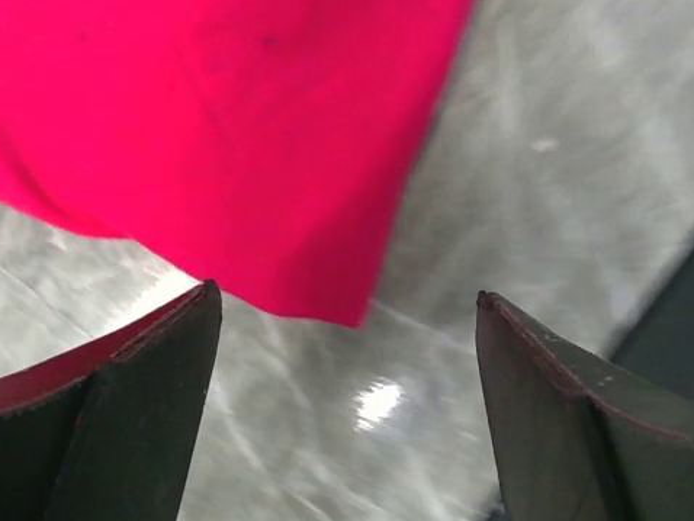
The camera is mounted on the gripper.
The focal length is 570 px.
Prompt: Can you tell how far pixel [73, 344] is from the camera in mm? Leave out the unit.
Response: 227

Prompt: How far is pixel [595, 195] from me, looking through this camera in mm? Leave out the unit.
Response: 229

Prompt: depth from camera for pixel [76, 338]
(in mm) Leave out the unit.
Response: 227

